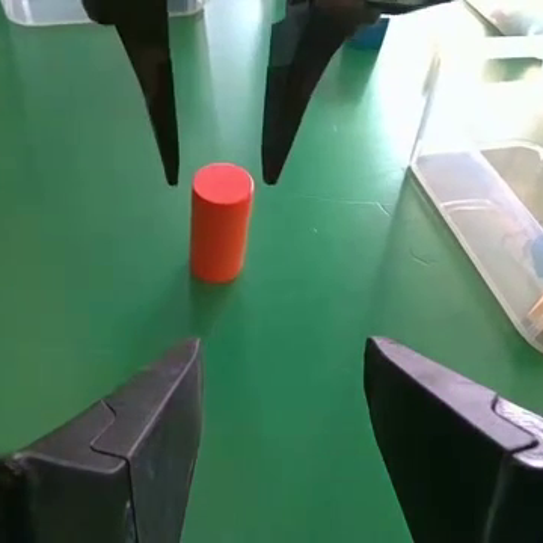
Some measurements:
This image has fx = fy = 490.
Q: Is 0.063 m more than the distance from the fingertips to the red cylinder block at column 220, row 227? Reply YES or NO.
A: NO
